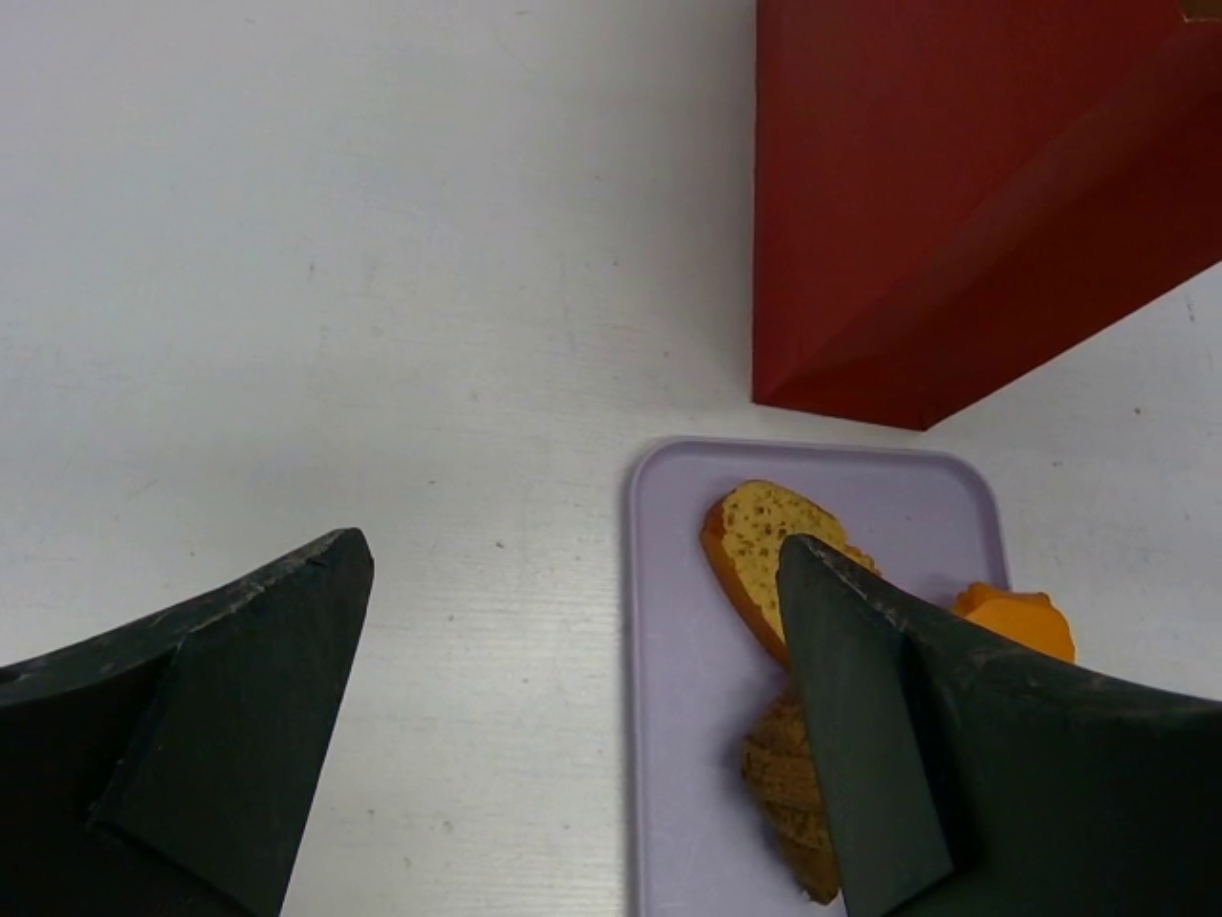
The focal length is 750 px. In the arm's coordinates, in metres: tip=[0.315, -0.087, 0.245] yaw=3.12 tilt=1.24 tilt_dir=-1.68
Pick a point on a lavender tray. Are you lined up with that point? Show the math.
Lavender tray: at (919, 511)
Where the gripper would land if lowered vertically: (476, 656)
Offset right in the image ≈ 0.247 m
Offset up in the image ≈ 0.086 m
Image right, in the arm's axes = (cos(yaw), sin(yaw)) = (cos(3.12), sin(3.12)) = (-1.000, 0.022)
Image up, in the arm's axes = (-sin(yaw), cos(yaw)) = (-0.022, -1.000)
Move = offset right * image right + offset up * image up = 0.247 * (-1.000, 0.022) + 0.086 * (-0.022, -1.000) = (-0.249, -0.081) m
Goal = tip + move = (0.315, -0.087) + (-0.249, -0.081) = (0.066, -0.168) m
Distance to move = sqrt((-0.249)^2 + (-0.081)^2) = 0.262 m
Lined up (within 0.02 m)? 0.262 >= 0.02, so no
